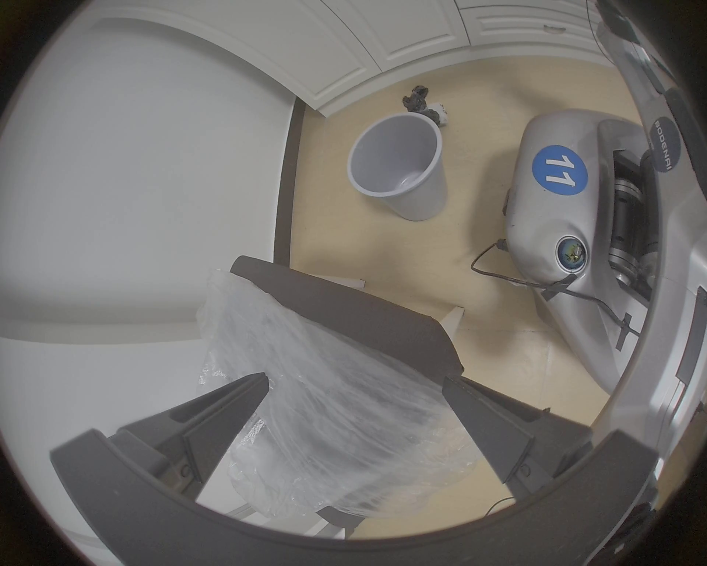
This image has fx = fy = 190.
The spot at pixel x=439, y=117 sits 46.4 centimeters from the camera.
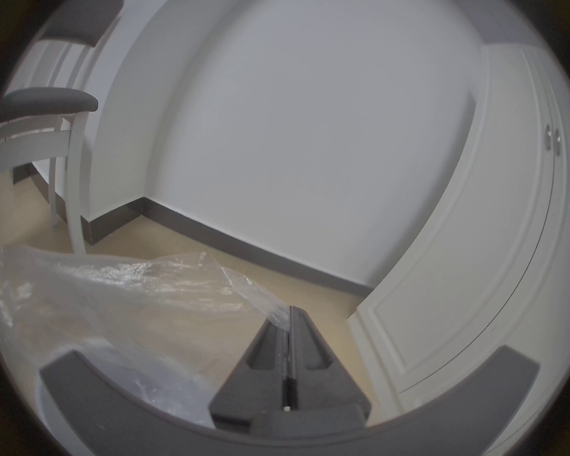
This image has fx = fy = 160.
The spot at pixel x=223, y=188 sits 56.2 centimeters from the camera.
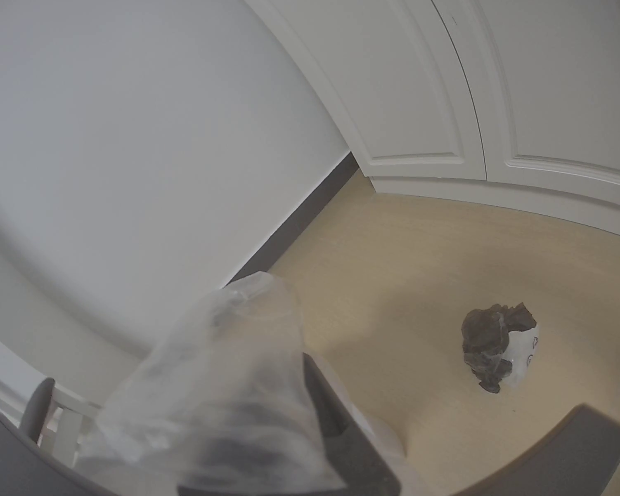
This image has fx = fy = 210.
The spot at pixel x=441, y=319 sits 38.6 centimeters from the camera.
